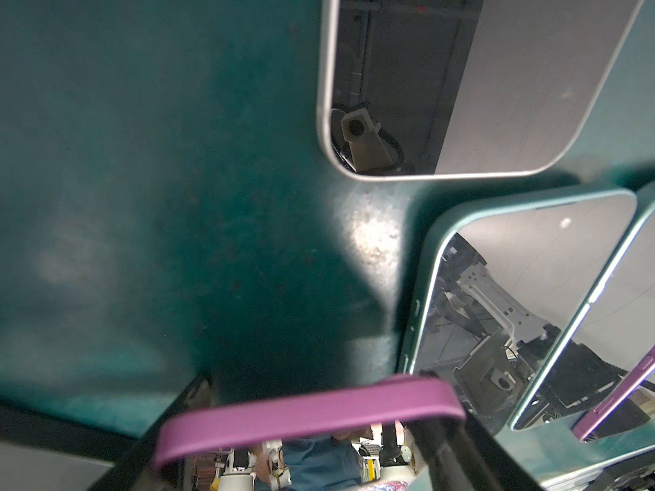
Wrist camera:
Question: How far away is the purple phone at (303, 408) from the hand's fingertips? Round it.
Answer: 4 centimetres

